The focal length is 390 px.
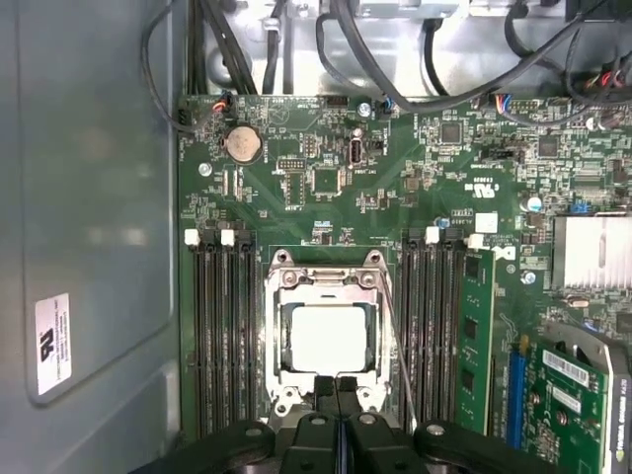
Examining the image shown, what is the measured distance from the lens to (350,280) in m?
0.23

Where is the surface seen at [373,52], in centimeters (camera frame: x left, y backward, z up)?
(-3.7, -24.2, 11.7)

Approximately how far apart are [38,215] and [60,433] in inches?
2.95

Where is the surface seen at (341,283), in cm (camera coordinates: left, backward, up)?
(-1.6, -23.0, -2.5)

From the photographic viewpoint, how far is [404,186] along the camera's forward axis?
23.3 centimetres

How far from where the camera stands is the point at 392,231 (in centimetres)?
23.5

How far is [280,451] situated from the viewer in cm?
10.5

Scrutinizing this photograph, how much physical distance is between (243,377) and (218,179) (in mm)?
121

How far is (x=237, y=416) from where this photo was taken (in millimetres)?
240

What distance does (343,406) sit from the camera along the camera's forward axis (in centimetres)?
13.0

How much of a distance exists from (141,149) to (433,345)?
0.639 feet

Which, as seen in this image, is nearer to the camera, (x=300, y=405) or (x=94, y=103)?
(x=94, y=103)

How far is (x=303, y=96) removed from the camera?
231mm

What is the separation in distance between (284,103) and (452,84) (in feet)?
0.34

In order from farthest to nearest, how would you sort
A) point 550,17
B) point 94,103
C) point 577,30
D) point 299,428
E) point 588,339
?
point 550,17 > point 577,30 > point 588,339 > point 94,103 > point 299,428

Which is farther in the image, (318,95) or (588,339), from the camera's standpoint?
(318,95)

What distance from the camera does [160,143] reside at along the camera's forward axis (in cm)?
21.5

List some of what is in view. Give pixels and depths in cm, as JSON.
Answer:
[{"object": "thin dark metal cpu cover", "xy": [322, 280], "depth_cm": 23.1}, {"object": "pale square cpu", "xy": [328, 337], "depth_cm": 23.0}, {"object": "green motherboard", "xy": [326, 207], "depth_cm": 23.4}]
